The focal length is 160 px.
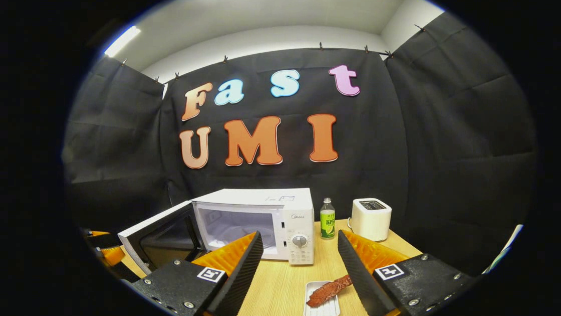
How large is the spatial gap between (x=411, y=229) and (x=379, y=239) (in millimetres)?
499

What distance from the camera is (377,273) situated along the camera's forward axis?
5.4 cm

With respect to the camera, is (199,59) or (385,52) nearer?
(385,52)

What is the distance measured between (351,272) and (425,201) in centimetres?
94.5

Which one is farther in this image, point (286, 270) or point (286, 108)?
point (286, 108)

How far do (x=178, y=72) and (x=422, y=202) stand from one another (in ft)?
7.022

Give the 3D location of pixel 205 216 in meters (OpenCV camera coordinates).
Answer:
(-0.278, 0.235, 0.499)

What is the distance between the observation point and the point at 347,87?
2.799ft

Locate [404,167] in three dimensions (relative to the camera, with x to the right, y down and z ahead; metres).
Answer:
(0.754, 0.063, 0.767)

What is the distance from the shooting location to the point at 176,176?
3.231 ft

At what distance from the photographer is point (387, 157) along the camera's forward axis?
2.603 feet

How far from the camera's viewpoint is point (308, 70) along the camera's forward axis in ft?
2.921

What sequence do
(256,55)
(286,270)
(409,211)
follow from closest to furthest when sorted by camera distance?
(286,270)
(409,211)
(256,55)

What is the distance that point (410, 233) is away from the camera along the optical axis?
651mm

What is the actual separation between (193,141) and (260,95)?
1.846 feet

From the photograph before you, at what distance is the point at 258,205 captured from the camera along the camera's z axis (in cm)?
42.4

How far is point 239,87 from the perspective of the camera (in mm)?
952
